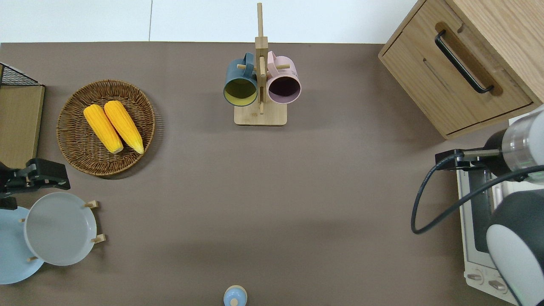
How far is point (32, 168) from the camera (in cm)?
42.7
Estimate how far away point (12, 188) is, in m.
0.432
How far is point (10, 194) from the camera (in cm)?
43.3
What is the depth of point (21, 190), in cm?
44.0
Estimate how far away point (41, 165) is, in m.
0.437
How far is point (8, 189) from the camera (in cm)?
42.8
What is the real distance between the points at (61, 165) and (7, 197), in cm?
12.2
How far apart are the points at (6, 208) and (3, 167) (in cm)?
13.0
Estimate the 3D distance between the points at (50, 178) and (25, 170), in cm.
3.4
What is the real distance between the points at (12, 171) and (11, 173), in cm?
0.5
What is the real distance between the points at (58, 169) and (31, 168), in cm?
4.8
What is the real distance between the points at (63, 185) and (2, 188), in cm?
10.4
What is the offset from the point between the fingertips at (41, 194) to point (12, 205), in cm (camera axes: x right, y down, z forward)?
-3.7, 1.7, -1.5
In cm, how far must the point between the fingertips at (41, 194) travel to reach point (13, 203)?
4.3
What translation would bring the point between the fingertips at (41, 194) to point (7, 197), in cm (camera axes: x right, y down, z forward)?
-4.2, 0.4, -1.9
